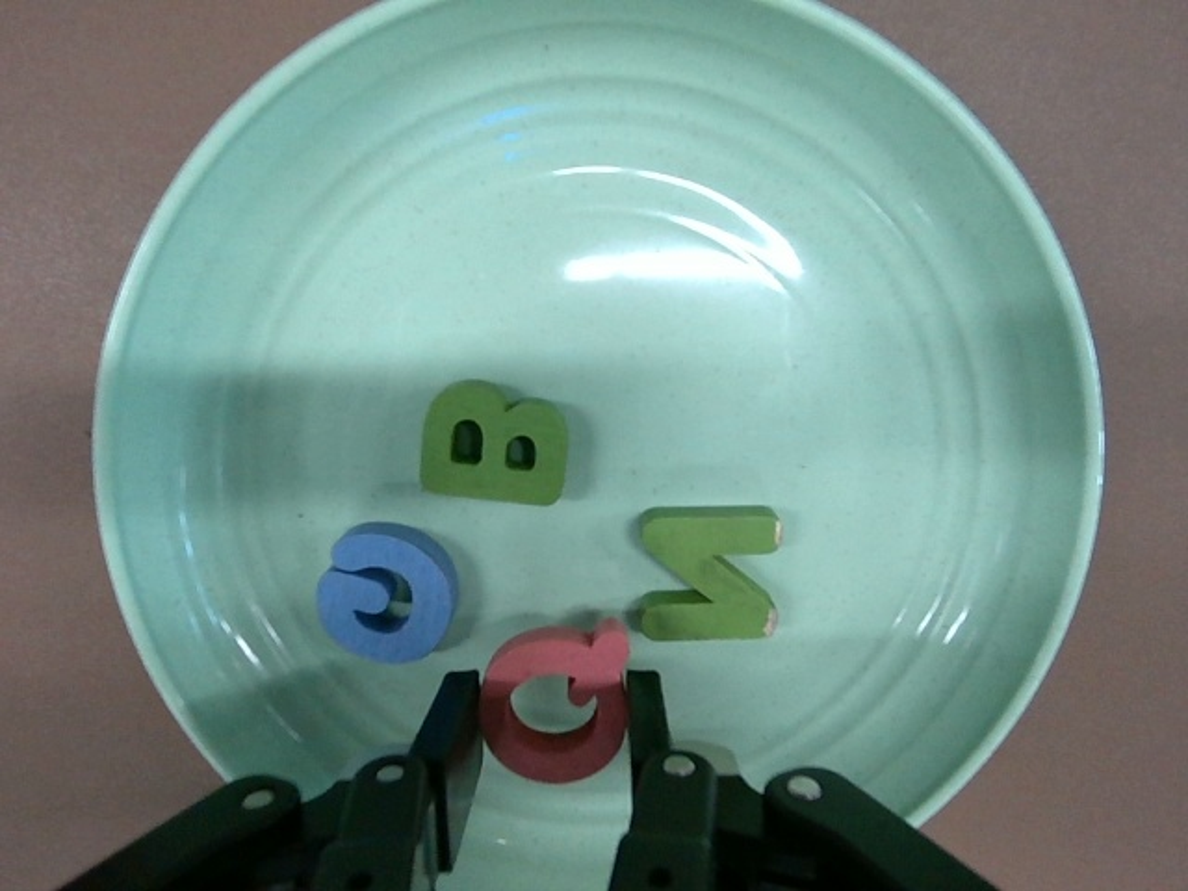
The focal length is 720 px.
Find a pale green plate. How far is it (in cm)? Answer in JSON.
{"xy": [281, 223], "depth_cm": 14.5}
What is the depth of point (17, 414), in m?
0.163
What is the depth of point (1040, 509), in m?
0.148
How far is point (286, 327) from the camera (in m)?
0.154
